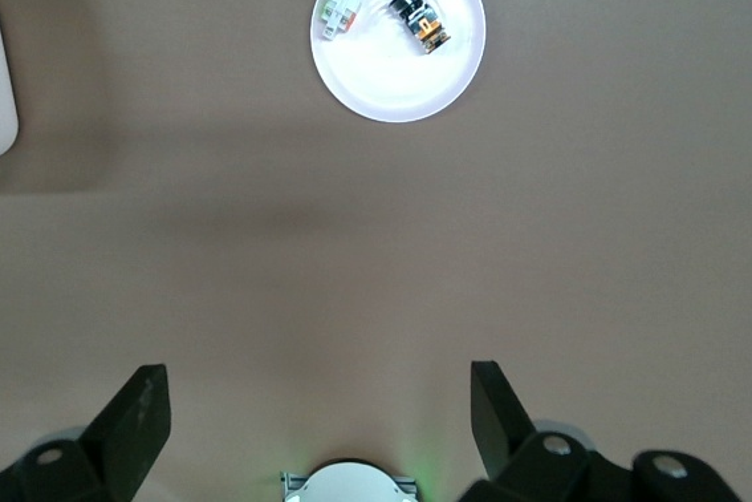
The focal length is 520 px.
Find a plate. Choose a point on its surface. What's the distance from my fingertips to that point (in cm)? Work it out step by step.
Where the fingertips would meet: at (319, 372), depth ≈ 16.4 cm
Plate: at (374, 67), depth ≈ 56.3 cm
Ahead = object depth − fingertip depth = 56.3 − 16.4 = 39.9 cm
Right of the fingertips ≈ 3.4 cm
Down from the fingertips ≈ -18.9 cm
Straight-line distance = √(ahead² + right² + down²) = √(39.9² + 3.4² + (-18.9)²) = 44.3 cm
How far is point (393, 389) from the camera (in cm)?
66.7
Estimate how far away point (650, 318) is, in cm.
62.4
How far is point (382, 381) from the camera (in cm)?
66.5
